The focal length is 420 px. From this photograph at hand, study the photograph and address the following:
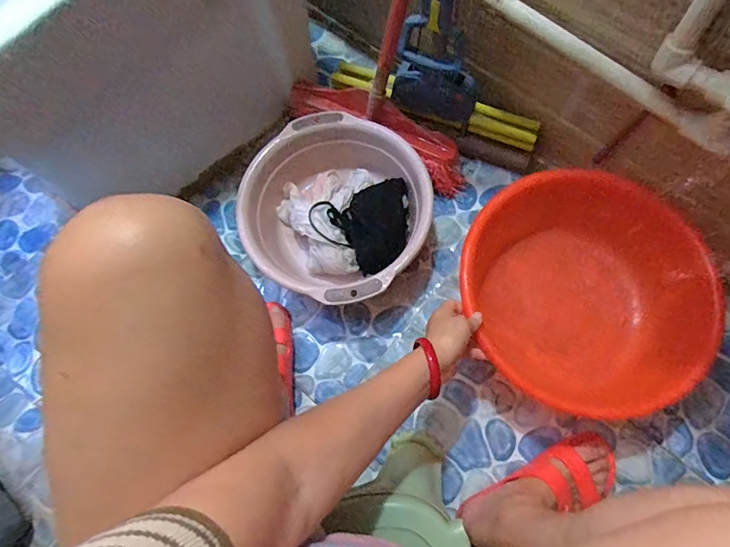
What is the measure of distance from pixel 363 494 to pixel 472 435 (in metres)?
0.226

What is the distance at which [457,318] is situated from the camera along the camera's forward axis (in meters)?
0.520

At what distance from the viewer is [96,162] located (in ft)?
3.134

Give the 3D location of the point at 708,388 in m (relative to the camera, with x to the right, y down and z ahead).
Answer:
(0.544, 0.183, 0.631)

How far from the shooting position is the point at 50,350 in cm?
27.5

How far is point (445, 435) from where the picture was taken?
68.7 centimetres

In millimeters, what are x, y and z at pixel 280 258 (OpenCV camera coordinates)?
(-153, -28, 785)

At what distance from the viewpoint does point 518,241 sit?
74.5 centimetres

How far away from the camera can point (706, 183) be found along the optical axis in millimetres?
637

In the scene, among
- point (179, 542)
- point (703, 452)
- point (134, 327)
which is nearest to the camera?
point (179, 542)

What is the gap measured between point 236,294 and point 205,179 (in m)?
0.586

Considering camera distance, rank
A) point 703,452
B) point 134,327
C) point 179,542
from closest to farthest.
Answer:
point 179,542 → point 134,327 → point 703,452

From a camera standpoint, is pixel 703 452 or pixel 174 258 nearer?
pixel 174 258

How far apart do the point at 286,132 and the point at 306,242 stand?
7.25 inches

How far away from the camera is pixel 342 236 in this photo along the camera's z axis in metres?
0.696

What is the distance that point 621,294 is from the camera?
26.96 inches

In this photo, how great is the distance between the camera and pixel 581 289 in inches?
27.97

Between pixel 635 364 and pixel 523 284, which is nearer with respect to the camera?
pixel 635 364

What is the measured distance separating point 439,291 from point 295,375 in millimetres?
280

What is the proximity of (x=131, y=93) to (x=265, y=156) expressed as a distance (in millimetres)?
329

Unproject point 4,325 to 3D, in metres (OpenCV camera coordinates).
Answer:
(-0.631, 0.092, 0.788)

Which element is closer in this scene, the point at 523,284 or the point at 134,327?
the point at 134,327

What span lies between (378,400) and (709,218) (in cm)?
63.9
